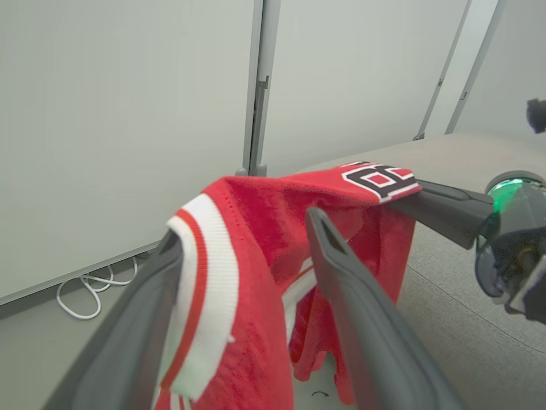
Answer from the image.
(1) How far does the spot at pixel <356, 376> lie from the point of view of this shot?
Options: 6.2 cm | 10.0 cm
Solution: 6.2 cm
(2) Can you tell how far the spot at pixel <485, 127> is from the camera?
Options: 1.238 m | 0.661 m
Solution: 1.238 m
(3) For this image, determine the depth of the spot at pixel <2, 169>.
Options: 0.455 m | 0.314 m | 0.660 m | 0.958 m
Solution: 0.455 m
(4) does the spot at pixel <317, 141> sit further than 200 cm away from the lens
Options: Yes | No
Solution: No
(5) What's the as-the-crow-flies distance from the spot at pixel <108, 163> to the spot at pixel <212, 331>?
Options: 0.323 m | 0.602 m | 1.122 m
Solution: 0.602 m
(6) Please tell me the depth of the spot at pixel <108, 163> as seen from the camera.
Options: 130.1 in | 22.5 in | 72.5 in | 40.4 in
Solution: 22.5 in
